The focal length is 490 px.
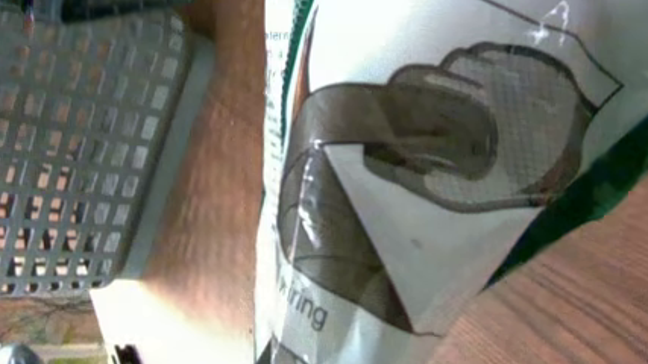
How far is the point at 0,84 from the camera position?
17.27 inches

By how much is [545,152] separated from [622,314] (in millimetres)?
180

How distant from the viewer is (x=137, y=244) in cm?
60.5

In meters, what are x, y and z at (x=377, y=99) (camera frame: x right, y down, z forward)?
(0.007, -0.011, 0.065)

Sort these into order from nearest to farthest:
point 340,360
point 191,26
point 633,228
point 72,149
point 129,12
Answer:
point 340,360 → point 633,228 → point 129,12 → point 72,149 → point 191,26

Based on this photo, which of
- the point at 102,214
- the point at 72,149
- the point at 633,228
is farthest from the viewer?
the point at 102,214

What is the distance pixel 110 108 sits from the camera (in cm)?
51.6

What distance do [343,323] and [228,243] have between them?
42.3 cm

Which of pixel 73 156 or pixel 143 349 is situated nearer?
pixel 73 156

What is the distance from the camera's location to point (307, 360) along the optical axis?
0.062 metres

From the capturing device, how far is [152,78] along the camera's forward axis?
532 mm

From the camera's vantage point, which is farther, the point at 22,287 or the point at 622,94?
the point at 22,287

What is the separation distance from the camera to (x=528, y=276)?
239 millimetres

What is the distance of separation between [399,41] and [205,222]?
47.1cm

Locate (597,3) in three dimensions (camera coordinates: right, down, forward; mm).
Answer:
(34, -22, 59)

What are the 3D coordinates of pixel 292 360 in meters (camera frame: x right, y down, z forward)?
(-0.004, 0.023, 0.063)

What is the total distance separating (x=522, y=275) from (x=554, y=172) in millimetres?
195

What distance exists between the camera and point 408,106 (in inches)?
2.54

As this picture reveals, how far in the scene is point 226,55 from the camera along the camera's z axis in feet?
1.797

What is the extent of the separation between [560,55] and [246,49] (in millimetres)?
482

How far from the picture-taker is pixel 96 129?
515 mm

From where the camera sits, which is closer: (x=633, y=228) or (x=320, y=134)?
(x=320, y=134)
